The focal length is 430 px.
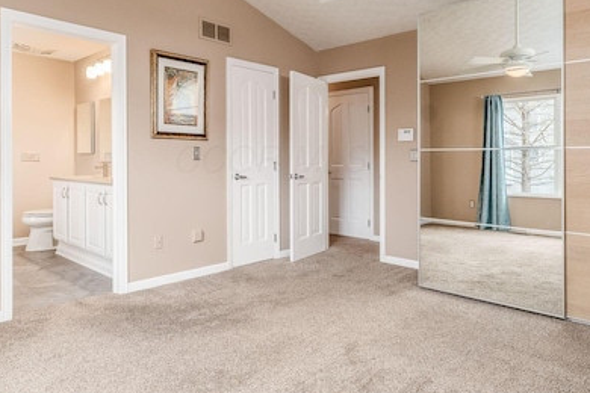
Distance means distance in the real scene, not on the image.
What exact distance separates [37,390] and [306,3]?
3.82m

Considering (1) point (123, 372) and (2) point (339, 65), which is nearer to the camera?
(1) point (123, 372)

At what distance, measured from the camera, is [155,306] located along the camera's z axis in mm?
3325

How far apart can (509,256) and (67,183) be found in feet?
14.2

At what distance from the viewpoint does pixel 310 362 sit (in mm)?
2483

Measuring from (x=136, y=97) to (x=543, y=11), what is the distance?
3.21 m

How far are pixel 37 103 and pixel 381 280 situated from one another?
491 cm

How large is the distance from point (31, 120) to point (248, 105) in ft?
10.4

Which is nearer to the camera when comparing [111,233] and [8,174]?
[8,174]

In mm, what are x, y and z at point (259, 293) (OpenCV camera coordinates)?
(-306, 795, 3652)

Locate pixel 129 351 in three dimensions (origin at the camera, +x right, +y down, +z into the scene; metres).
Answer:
(-0.98, 0.90, 2.56)

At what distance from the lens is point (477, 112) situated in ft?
11.6

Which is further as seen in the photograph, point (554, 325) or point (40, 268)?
point (40, 268)

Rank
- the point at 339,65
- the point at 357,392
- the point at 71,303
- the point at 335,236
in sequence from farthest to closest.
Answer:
the point at 335,236 > the point at 339,65 > the point at 71,303 > the point at 357,392

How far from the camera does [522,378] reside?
2364 millimetres

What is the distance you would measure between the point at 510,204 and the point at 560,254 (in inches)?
18.3

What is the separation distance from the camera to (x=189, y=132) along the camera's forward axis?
3940mm

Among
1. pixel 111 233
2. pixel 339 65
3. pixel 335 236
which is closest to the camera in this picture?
pixel 111 233

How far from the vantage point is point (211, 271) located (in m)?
4.23

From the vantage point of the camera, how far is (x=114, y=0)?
3.31 meters

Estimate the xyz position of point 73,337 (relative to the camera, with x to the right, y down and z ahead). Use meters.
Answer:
(-1.40, 0.88, 2.72)

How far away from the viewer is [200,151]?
4.06 meters

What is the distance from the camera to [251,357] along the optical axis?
252 cm
